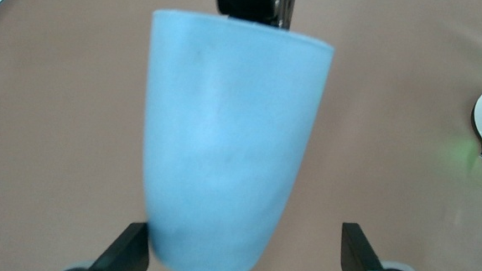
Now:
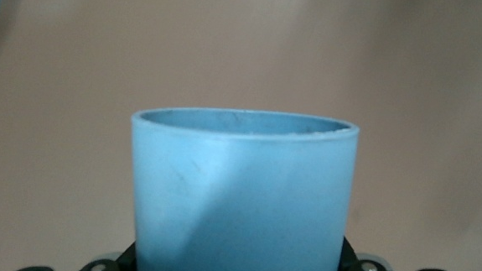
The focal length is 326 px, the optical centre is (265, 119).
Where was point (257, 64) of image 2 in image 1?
[133, 180]
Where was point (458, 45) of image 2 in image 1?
[307, 177]
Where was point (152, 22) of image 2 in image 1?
[43, 134]
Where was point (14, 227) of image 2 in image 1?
out of view
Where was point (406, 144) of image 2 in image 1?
[261, 263]
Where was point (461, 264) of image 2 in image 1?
out of view
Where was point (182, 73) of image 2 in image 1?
[60, 182]
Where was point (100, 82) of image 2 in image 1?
out of view
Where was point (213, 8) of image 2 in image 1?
[101, 128]
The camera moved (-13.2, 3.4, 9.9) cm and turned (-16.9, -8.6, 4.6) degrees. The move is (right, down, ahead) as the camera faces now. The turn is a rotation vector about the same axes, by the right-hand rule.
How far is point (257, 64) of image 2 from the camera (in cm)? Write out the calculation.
In image 1: (133, 180)
Lens distortion: small
With the camera's turn undone = (133, 180) rotated by (16.9, 8.6, -4.6) degrees = (190, 90)
Shift in x = 190 − 257 = -67 px
Pixels from centre = 190 − 265 = -75 px
Depth = (focal length × move right − pixels from centre × move ahead) ÷ shift = (326 × (-13.2) − (-75) × 9.9) ÷ (-67) = (-4303.2 − (-742.5)) ÷ (-67) = -3560.7 ÷ (-67) = 53.1 cm
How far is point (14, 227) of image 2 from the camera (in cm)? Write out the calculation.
In image 1: out of view, so can't triangulate
Depth ≈ 55.4 cm
